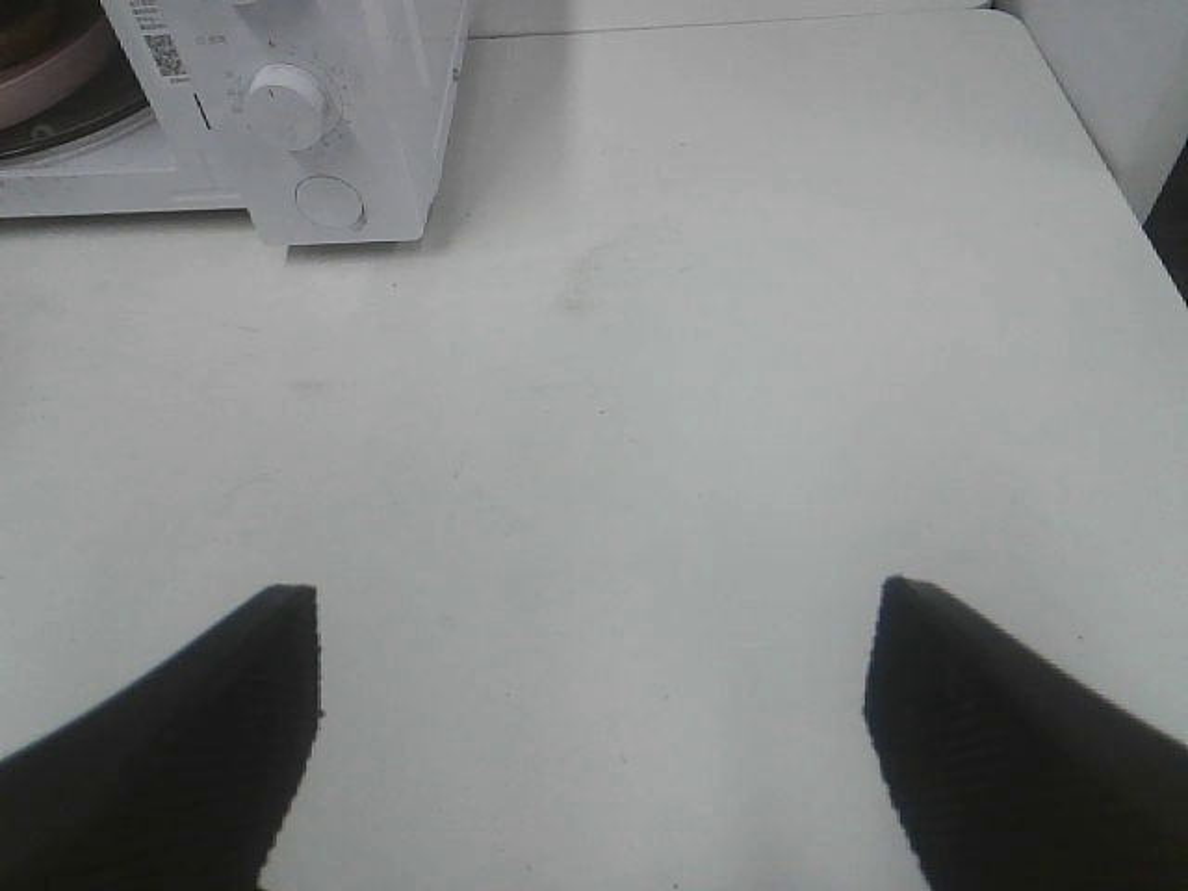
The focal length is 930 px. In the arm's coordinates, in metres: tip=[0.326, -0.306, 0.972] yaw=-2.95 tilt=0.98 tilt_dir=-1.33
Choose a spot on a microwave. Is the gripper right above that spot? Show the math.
Microwave: at (299, 112)
Where the gripper would land: below the image
Error right in the image ≈ -0.143 m
Error up in the image ≈ 0.326 m
Image right, in the arm's axes = (cos(yaw), sin(yaw)) = (cos(-2.95), sin(-2.95)) = (-0.982, -0.190)
Image up, in the arm's axes = (-sin(yaw), cos(yaw)) = (0.190, -0.982)
Move = error right × image right + error up × image up = -0.143 × (-0.982, -0.190) + 0.326 × (0.190, -0.982) = (0.202, -0.293) m
Goal = tip + move = (0.326, -0.306) + (0.202, -0.293) = (0.528, -0.599) m
Length of the move = √(0.202² + (-0.293)²) = 0.356 m
Lined up (within 0.02 m)? 0.356 ≥ 0.02, so no
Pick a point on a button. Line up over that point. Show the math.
Button: at (327, 199)
Where the gripper would land: below the image
Error right in the image ≈ -0.150 m
Error up in the image ≈ 0.338 m
Image right, in the arm's axes = (cos(yaw), sin(yaw)) = (cos(-2.95), sin(-2.95)) = (-0.982, -0.190)
Image up, in the arm's axes = (-sin(yaw), cos(yaw)) = (0.190, -0.982)
Move = error right × image right + error up × image up = -0.150 × (-0.982, -0.190) + 0.338 × (0.190, -0.982) = (0.212, -0.303) m
Goal = tip + move = (0.326, -0.306) + (0.212, -0.303) = (0.538, -0.609) m
Length of the move = √(0.212² + (-0.303)²) = 0.370 m
Lined up before moving (within 0.02 m)? 0.370 ≥ 0.02, so no
